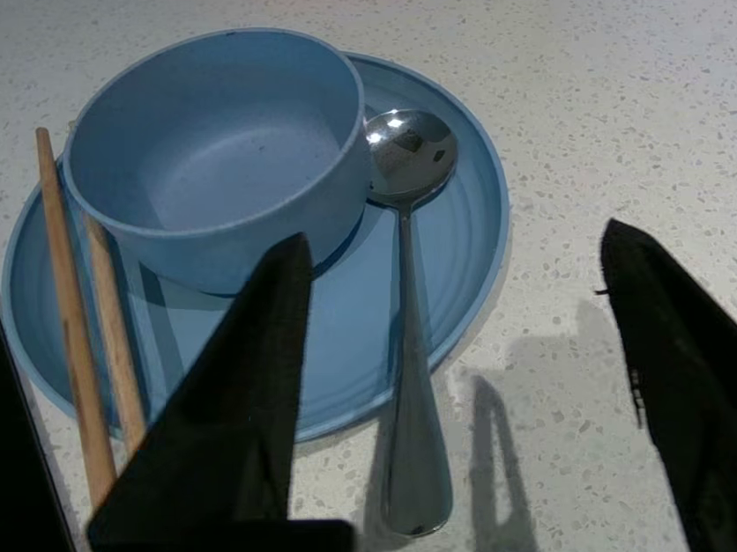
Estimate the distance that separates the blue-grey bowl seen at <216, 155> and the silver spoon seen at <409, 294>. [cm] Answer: ~11.4cm
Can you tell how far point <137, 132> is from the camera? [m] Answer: ~0.239m
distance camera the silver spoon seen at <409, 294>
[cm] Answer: ~20.8cm
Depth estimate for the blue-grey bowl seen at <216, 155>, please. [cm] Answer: ~26.0cm
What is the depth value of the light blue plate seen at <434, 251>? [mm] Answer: ~219mm
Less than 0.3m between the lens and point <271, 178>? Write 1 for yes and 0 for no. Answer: 1
